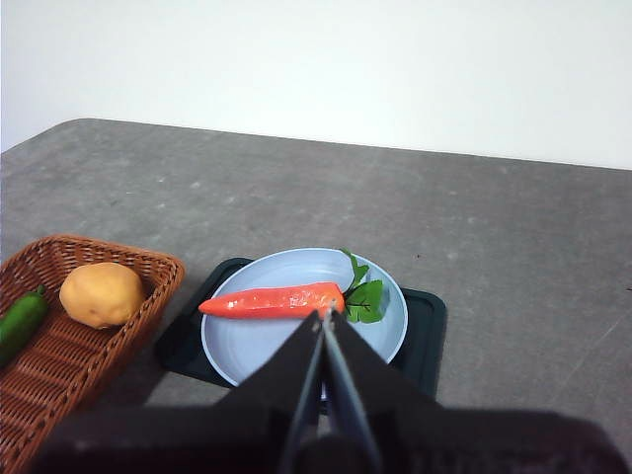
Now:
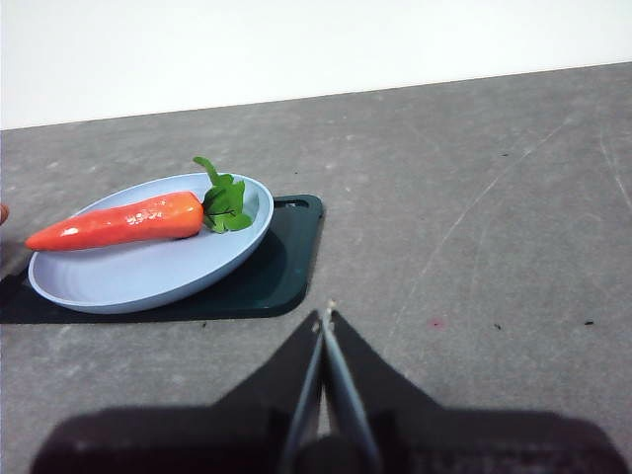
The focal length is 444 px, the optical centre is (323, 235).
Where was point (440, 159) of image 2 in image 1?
[563, 277]
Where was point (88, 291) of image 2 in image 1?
[244, 360]
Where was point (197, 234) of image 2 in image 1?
hidden
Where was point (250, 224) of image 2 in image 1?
[380, 319]
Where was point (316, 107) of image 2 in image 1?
[438, 167]
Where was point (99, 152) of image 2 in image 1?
[235, 179]
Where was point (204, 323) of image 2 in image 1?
hidden
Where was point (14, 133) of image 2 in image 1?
[155, 131]
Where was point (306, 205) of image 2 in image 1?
[431, 307]
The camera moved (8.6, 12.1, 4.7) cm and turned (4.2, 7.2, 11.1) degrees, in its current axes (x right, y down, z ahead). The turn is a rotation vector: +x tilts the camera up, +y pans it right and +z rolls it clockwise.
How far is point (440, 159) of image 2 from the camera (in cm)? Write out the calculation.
In image 1: (563, 277)
Lens distortion: small
With the camera's turn undone = (563, 277) rotated by (-4.2, -7.2, -11.1) degrees = (503, 267)
Shift in y = 267 − 159 = 108 px
Pixels from centre = 267 − 235 = 32 px
Depth = (focal length × move down − pixels from centre × move ahead) / shift = (444 × 12.1 − 32 × 4.7) / 108 = (5372.4 − 150.4) / 108 = 5222 / 108 = 48.4 cm
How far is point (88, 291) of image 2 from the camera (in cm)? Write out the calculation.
In image 1: (244, 360)
Lens distortion: small
With the camera's turn undone = (244, 360) rotated by (-4.2, -7.2, -11.1) degrees = (213, 419)
Shift in y = 419 − 291 = 128 px
Pixels from centre = 419 − 235 = 184 px
Depth = (focal length × move down − pixels from centre × move ahead) / shift = (444 × 12.1 − 184 × 4.7) / 128 = (5372.4 − 864.8) / 128 = 4507.6 / 128 = 35.2 cm
